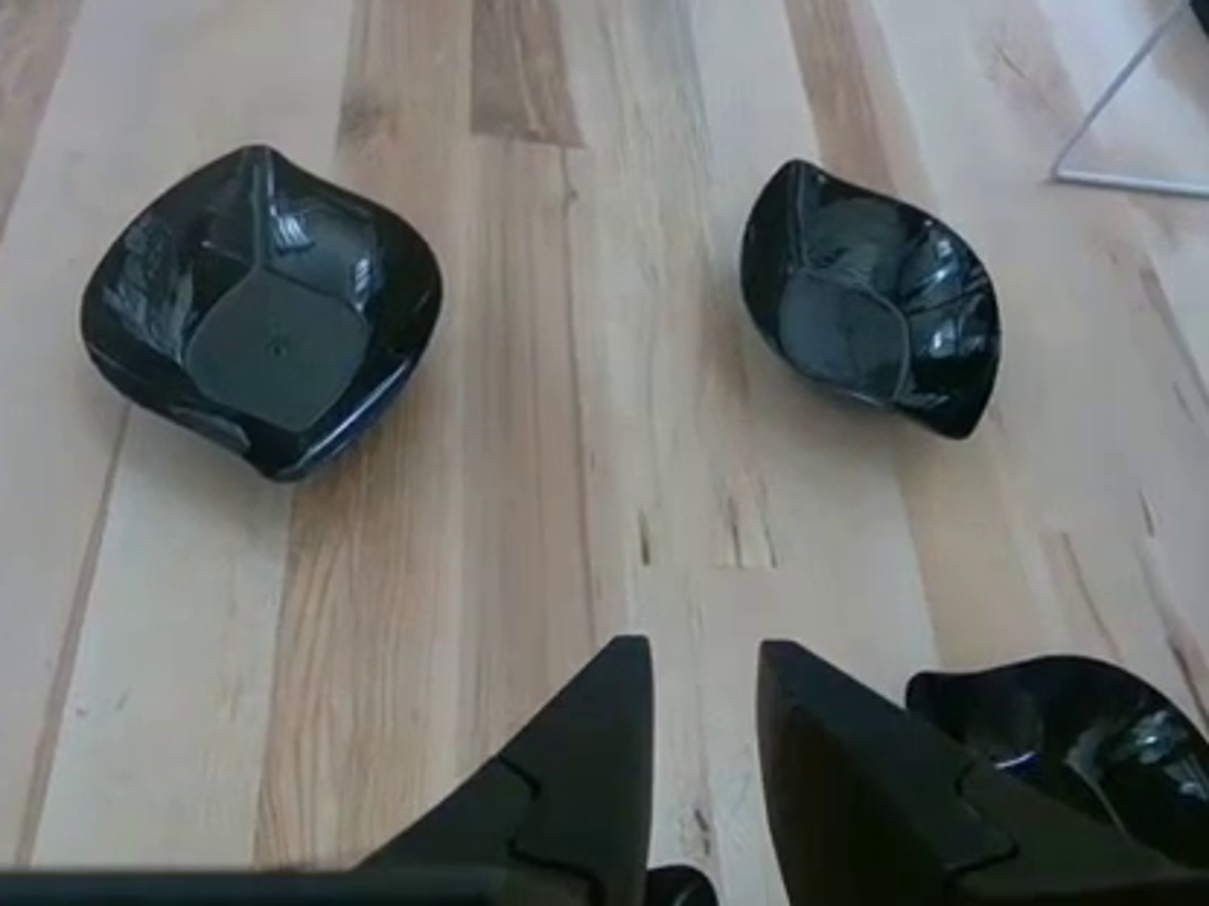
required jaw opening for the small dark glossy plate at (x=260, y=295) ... 8.2 cm
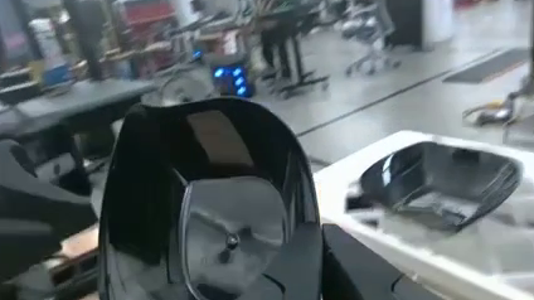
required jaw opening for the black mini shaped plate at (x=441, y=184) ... 7.9 cm
